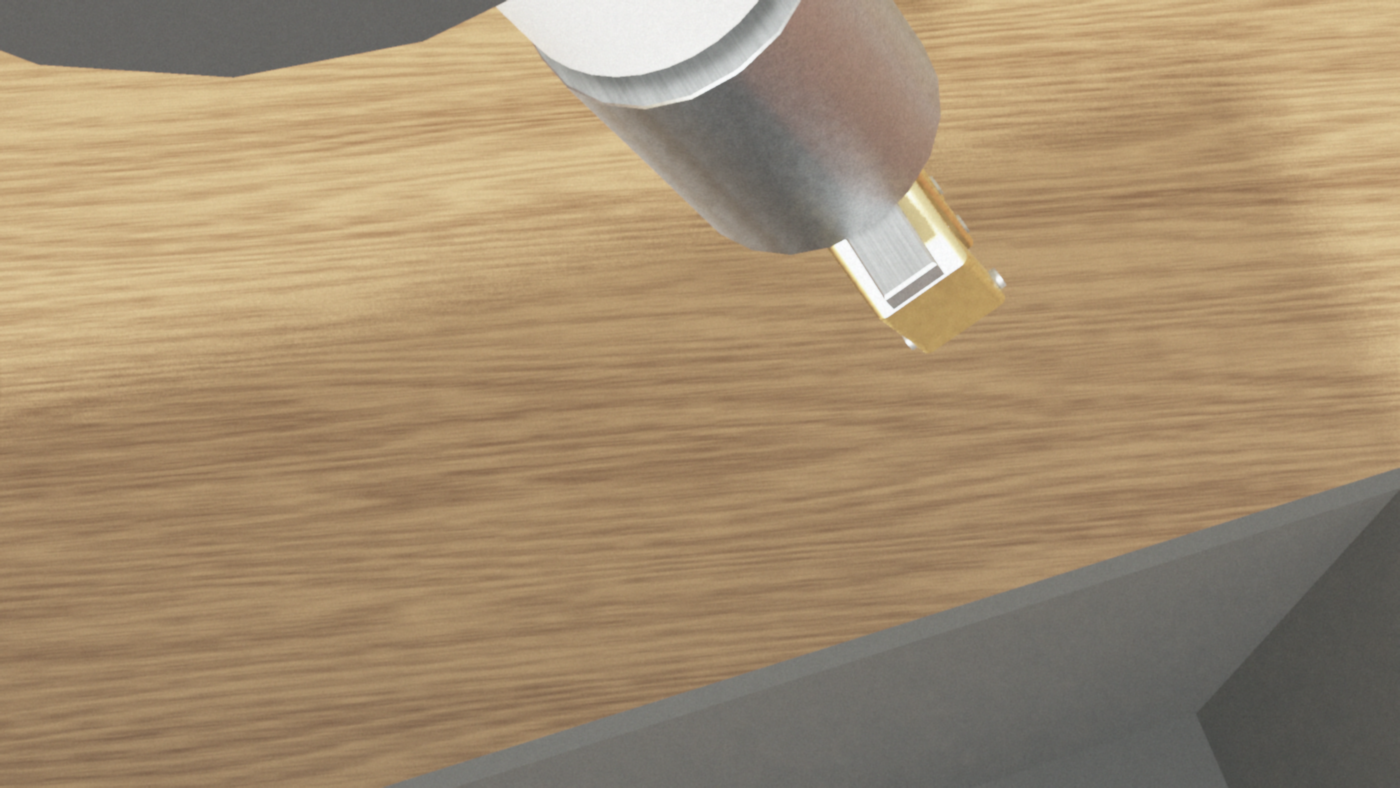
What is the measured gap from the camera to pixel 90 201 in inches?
25.45

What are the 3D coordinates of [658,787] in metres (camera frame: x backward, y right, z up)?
(-0.462, -0.009, -0.084)

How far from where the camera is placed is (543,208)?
65.2 centimetres

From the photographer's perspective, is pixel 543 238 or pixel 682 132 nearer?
pixel 682 132

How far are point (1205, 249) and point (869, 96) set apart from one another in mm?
319

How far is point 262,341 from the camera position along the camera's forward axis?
63.0 centimetres

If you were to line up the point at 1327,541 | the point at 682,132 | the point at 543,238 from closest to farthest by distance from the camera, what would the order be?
1. the point at 682,132
2. the point at 1327,541
3. the point at 543,238

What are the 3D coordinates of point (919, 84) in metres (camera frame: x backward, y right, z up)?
(-0.379, 0.038, 0.054)

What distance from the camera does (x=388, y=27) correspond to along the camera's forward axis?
0.853 feet

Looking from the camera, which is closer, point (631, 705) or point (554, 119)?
point (631, 705)

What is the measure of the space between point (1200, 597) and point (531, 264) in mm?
250

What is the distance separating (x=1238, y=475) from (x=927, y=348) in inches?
8.39

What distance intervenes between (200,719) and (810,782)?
0.18m

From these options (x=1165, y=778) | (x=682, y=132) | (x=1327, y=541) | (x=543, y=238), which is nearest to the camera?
(x=682, y=132)

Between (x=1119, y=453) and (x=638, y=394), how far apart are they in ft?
0.46

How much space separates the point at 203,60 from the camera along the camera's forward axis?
257 millimetres

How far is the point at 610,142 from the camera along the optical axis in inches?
26.07

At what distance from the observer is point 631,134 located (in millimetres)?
353

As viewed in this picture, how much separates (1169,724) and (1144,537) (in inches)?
2.18

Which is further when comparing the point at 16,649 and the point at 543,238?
the point at 543,238

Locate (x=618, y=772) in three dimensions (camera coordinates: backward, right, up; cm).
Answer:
(-43.9, -1.6, -7.6)

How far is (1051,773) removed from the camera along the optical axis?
1.917 feet

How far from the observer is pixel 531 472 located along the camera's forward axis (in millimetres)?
617
